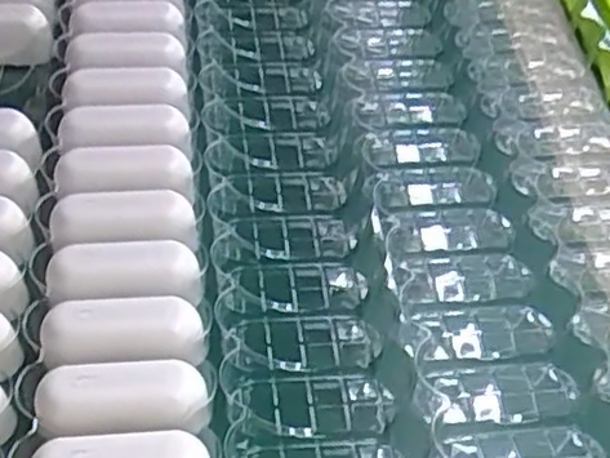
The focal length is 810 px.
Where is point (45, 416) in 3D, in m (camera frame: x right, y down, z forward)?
(-0.094, 0.068, 0.280)

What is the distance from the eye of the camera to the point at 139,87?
0.412 metres

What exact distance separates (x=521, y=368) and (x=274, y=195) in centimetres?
14.3

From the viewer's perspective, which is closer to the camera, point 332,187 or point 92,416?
point 92,416

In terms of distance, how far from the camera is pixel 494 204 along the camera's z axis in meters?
0.408

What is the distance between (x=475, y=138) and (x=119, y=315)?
0.731ft

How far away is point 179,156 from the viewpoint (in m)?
0.379

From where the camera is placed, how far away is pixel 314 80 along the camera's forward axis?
462 millimetres

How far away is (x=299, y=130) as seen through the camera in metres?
0.438

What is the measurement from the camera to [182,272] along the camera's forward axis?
13.10 inches

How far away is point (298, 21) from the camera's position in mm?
509

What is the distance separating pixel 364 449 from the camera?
30.4 centimetres

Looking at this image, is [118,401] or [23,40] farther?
[23,40]

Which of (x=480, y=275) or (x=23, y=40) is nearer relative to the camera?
(x=480, y=275)

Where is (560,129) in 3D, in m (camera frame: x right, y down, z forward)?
(0.135, -0.050, 0.452)

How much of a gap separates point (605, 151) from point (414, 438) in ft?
0.687

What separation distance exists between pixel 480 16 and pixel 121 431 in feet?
1.149

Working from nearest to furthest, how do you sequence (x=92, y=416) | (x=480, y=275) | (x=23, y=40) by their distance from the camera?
(x=92, y=416) → (x=480, y=275) → (x=23, y=40)

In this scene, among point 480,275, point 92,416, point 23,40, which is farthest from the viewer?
point 23,40

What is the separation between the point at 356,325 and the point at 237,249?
6.3 cm

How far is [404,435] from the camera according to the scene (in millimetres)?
311

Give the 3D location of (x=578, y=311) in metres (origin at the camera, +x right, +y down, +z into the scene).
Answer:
(0.119, 0.037, 0.359)

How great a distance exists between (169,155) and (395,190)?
111 mm
